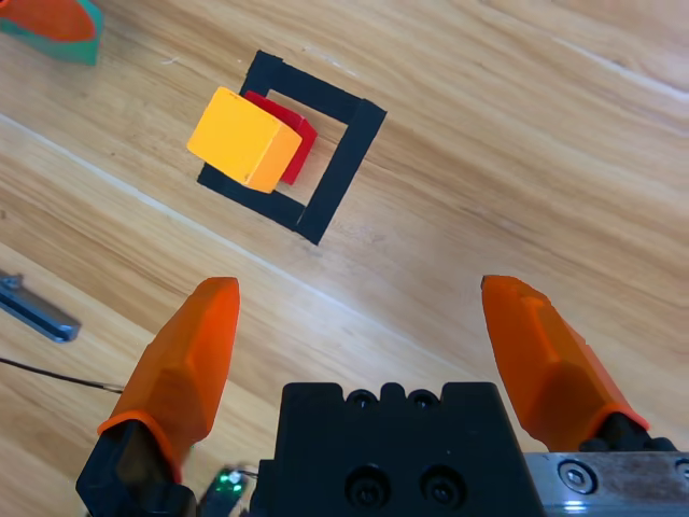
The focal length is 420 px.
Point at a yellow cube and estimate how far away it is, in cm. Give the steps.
Location: (244, 141)
Opposite edges: (201, 116), (286, 167)
Apparent span = √((286 − 201)² + (167 − 116)²) = 99 px
Actual span ≈ 5.3 cm
Depth = focal length × actual span / apparent span = 420 × 5.3 / 99 = 22.5 cm
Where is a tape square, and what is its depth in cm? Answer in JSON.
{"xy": [342, 173], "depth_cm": 29.1}
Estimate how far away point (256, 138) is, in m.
0.22
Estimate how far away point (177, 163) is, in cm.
30.9
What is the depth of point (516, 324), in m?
0.12
